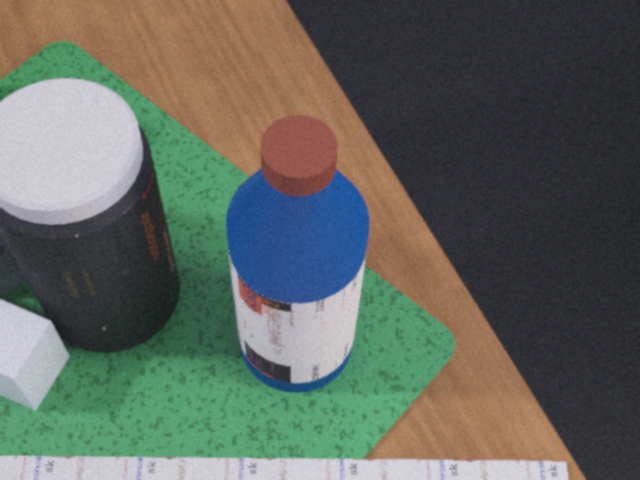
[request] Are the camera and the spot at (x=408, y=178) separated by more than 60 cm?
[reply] yes
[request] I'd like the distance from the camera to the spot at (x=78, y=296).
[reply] 44.4 cm
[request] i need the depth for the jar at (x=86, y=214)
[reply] 39.1 cm
